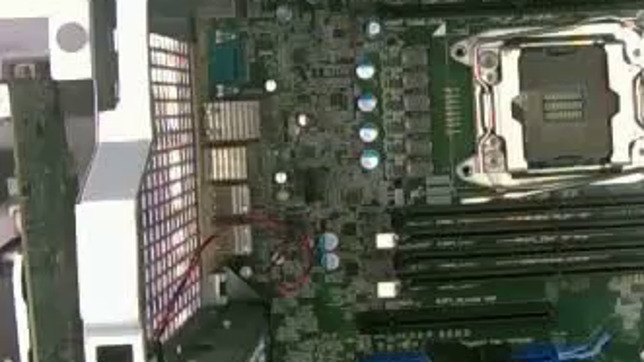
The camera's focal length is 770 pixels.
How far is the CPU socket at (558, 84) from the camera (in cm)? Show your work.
Real span ≈ 6.9 cm
Edges: (553, 31), (567, 176)
Span in pixels = √((567 − 553)² + (176 − 31)²) = 146 px
Distance from the camera = focal length × real span ÷ span in pixels = 770 × 6.9 ÷ 146 = 36.4 cm
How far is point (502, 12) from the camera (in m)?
0.362
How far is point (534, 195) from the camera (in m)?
0.360
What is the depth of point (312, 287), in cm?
35.9
